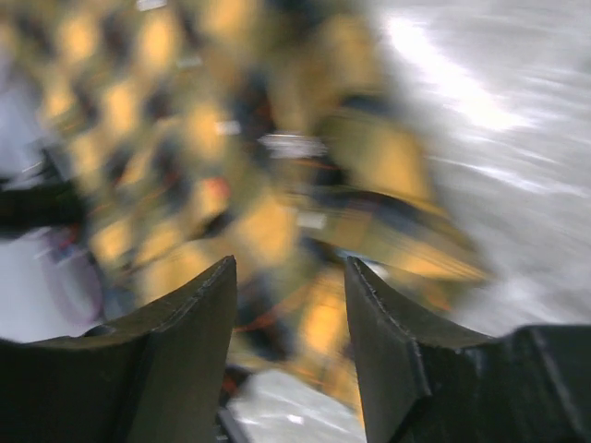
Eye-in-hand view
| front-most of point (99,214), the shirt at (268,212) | the shirt at (268,212) |
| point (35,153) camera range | 59.2cm |
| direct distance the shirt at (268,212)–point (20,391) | 26.6cm |
